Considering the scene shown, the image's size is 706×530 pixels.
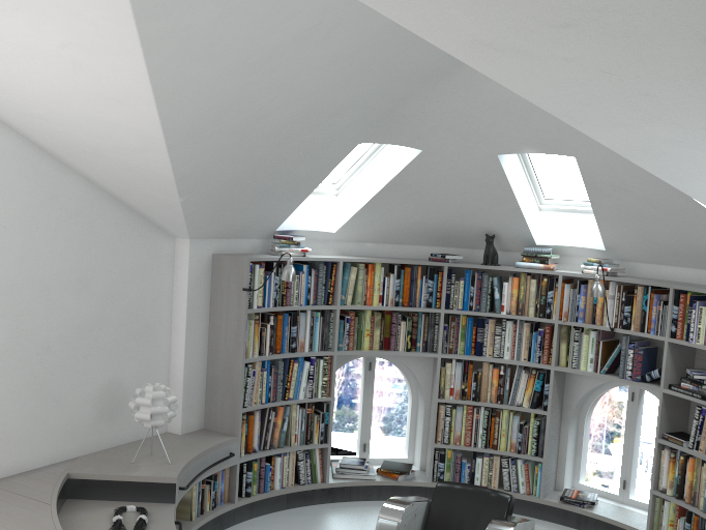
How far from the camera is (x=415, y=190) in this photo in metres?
7.22

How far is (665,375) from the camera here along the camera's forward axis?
6.84 meters

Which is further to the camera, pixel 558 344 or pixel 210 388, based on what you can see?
pixel 558 344

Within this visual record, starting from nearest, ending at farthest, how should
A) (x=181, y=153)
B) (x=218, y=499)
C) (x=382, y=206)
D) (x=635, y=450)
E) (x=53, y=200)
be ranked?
(x=181, y=153)
(x=53, y=200)
(x=218, y=499)
(x=382, y=206)
(x=635, y=450)

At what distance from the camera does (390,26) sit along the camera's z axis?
16.1ft

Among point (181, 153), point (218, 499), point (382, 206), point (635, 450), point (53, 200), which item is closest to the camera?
point (181, 153)

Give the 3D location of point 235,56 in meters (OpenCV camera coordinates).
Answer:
(-0.57, -1.01, 4.45)

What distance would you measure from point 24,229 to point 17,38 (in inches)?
63.6

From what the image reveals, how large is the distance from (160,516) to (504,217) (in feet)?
11.9

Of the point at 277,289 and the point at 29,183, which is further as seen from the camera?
the point at 277,289

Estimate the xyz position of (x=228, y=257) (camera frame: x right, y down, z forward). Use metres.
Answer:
(-0.94, -0.06, 6.89)

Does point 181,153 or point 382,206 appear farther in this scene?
point 382,206

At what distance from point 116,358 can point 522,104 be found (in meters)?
3.28

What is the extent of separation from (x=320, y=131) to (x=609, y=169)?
6.71 feet

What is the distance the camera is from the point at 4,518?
4.89 meters

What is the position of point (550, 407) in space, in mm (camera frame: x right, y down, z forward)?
(1606, 1162, 7513)

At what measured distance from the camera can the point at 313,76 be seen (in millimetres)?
5054

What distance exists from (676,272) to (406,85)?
9.27ft

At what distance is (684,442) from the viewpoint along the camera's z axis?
6677mm

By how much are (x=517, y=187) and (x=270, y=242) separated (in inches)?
78.8

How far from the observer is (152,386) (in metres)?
6.03

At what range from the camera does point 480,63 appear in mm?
3418

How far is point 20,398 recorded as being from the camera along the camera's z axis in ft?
18.5
